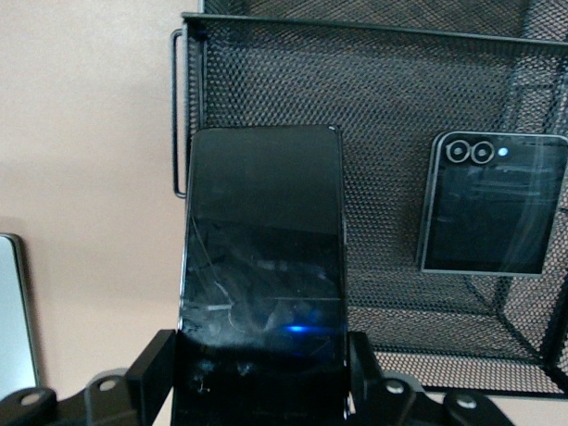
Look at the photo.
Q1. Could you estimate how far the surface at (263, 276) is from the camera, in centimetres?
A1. Roughly 15.5 centimeters

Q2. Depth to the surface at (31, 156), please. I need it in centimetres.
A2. Roughly 34.0 centimeters

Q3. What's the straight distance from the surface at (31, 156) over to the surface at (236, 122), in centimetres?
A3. Roughly 25.0 centimeters

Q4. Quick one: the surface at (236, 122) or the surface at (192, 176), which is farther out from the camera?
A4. The surface at (236, 122)

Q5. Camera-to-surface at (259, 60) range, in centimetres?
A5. Roughly 19.8 centimeters

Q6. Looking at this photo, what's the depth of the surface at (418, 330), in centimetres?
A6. Roughly 27.5 centimeters

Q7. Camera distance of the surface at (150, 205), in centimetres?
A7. Roughly 35.0 centimeters

